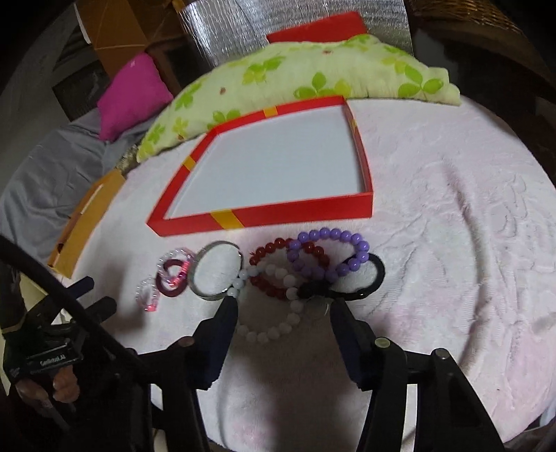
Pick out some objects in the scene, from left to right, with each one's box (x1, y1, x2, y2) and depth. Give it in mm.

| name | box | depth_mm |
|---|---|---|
| green floral pillow | [137, 34, 460, 162] | 452 |
| black bracelet | [155, 259, 188, 298] | 201 |
| silver bangle | [187, 241, 244, 301] | 214 |
| white bead bracelet | [227, 263, 304, 344] | 151 |
| purple bead bracelet | [287, 227, 370, 283] | 153 |
| black bracelet | [298, 253, 385, 301] | 146 |

